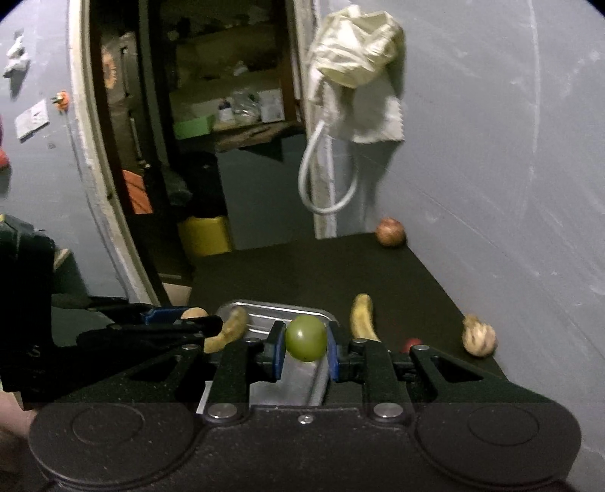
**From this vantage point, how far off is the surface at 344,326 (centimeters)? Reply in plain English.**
About 43.6 cm from the camera.

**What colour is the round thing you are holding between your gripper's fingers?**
It is green.

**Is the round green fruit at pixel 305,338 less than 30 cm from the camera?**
yes

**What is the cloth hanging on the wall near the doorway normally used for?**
It is normally used for wiping or drying things.

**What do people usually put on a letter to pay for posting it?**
A postage stamp

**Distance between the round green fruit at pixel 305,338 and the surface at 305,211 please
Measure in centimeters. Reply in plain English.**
That's roughly 122.2 cm.

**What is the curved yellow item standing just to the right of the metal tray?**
A banana

